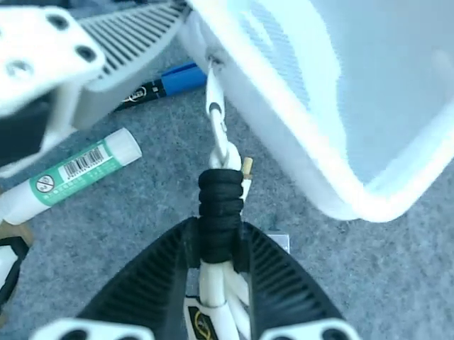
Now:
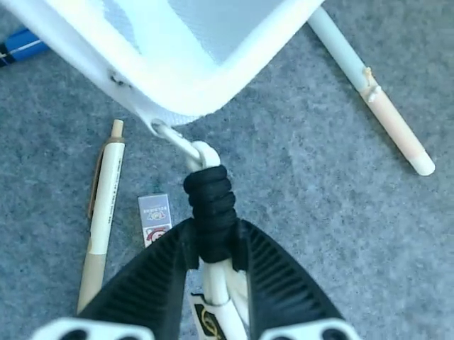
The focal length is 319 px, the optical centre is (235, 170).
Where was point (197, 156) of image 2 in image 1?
moved
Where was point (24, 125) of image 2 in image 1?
[163, 154]
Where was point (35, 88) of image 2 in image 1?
[177, 121]
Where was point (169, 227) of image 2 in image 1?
hidden
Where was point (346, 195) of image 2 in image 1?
out of view
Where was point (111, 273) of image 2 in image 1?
hidden
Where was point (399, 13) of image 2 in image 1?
out of view
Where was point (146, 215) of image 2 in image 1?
hidden
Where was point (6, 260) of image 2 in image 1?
hidden
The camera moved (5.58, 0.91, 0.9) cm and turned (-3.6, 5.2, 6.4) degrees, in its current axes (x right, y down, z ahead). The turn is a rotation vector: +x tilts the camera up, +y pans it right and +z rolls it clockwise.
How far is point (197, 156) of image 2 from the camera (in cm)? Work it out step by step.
In image 1: it moved, so can't triangulate
Depth ≈ 12.5 cm
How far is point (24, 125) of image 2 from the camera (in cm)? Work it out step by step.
In image 1: (163, 154)
Lens distortion: small
Corrected for the turn = (163, 154) rotated by (3.6, -5.2, -6.4) degrees = (129, 143)
Shift in x = 129 − 24 = 105 px
Pixels from centre = 129 − 235 = -106 px
Depth = (focal length × move right − pixels from centre × move ahead) ÷ shift = (319 × 5.58 − (-106) × 0.9) ÷ 105 = (1780.02 − (-95.4)) ÷ 105 = 1875.42 ÷ 105 = 17.9 cm
